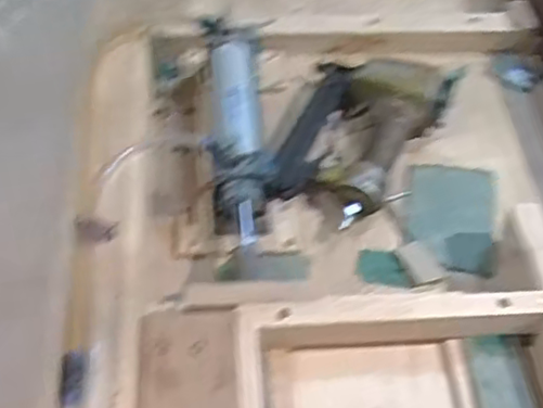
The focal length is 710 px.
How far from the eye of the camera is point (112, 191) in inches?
24.97

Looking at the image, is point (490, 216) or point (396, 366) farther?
point (490, 216)

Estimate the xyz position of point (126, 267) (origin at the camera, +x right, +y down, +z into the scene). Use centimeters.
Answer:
(-12.5, 5.4, 60.4)

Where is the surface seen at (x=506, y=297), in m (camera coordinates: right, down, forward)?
(0.204, 0.081, 0.620)

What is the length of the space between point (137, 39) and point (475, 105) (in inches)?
16.02

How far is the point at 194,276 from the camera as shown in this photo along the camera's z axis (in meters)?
0.689

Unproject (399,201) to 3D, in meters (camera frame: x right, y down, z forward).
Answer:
(0.137, -0.003, 0.764)

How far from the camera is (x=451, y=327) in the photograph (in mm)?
619

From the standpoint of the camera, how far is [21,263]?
530 mm

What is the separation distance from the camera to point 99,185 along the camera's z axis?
0.634 metres

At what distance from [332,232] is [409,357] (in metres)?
0.158

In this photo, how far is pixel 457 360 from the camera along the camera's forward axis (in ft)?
2.069

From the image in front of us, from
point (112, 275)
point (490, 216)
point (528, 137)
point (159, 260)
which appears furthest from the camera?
point (528, 137)

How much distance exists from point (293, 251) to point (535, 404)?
0.258 metres

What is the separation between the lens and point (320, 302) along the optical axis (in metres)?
0.608

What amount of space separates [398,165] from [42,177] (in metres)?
0.403

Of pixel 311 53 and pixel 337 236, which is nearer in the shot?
pixel 337 236

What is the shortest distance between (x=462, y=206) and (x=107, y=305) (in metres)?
0.396

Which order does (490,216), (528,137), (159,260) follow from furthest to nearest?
(528,137)
(490,216)
(159,260)

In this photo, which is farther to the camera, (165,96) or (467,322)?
(165,96)

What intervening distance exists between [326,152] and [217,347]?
296 millimetres

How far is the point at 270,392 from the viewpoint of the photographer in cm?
59.6

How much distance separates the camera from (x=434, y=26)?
88.6 cm
